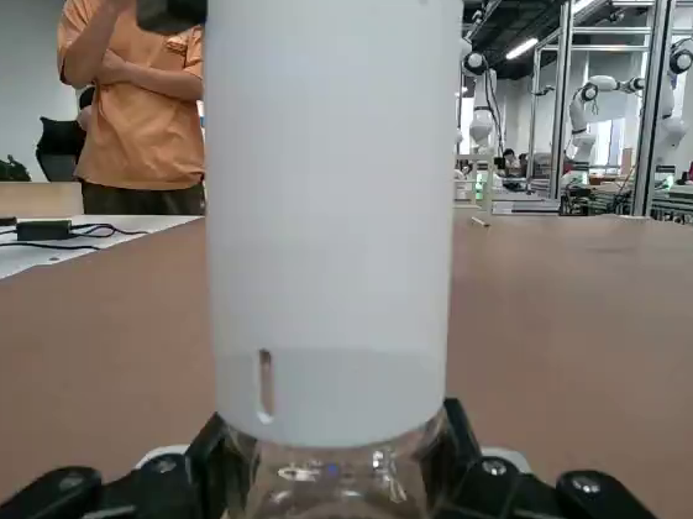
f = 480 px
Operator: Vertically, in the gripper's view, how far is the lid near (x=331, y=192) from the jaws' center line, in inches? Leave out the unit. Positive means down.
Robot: -2.8
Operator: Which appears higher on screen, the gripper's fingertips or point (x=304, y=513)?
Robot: the gripper's fingertips
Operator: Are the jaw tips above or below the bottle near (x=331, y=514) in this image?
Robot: above
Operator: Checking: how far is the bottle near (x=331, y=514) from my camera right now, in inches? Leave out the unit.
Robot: 4.4
